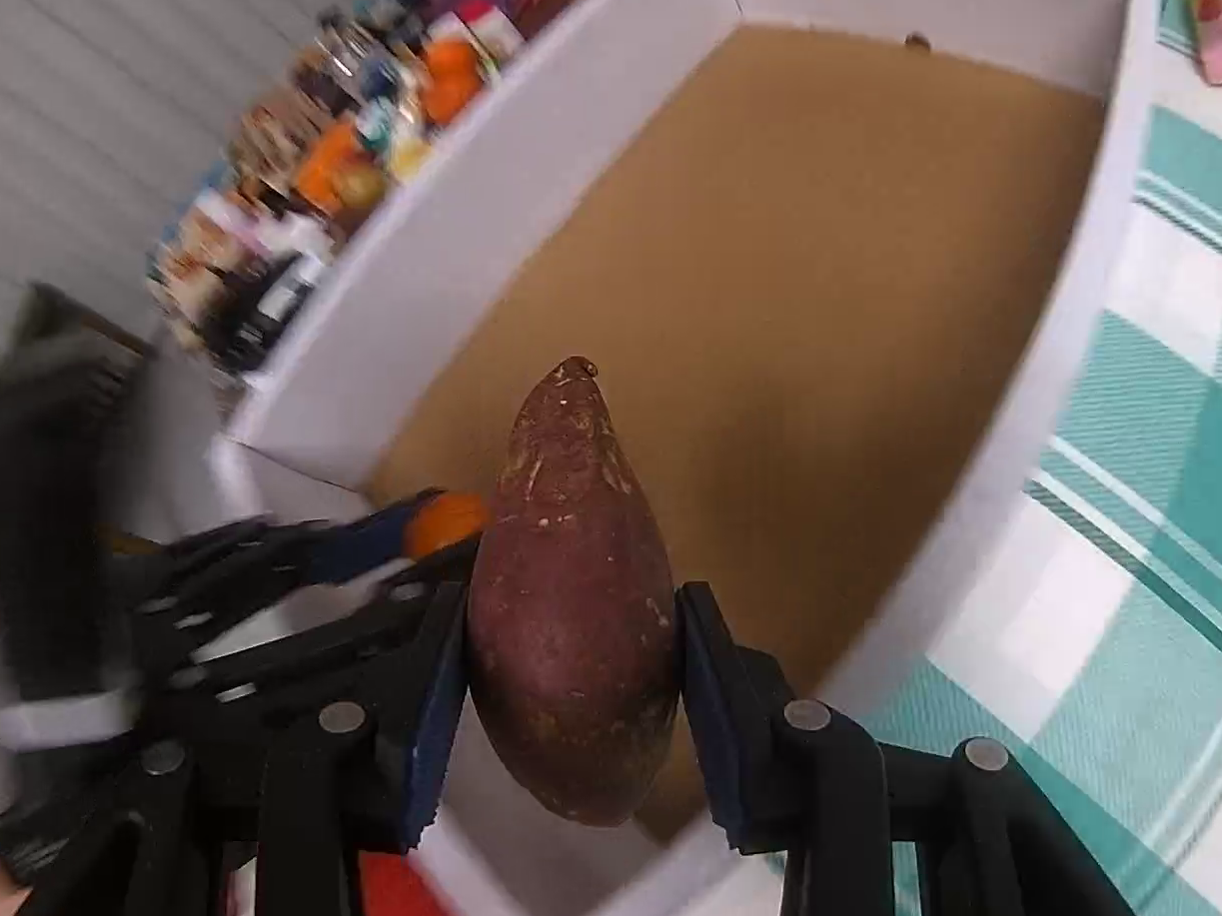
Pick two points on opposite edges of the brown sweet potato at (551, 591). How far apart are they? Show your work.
True span ≈ 3.5 cm
Edge pixels: (471, 591), (671, 591)
Span in the image = 671 - 471 = 200 px
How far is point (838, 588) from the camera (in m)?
0.217
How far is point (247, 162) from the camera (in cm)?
92.8
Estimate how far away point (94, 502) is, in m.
0.076
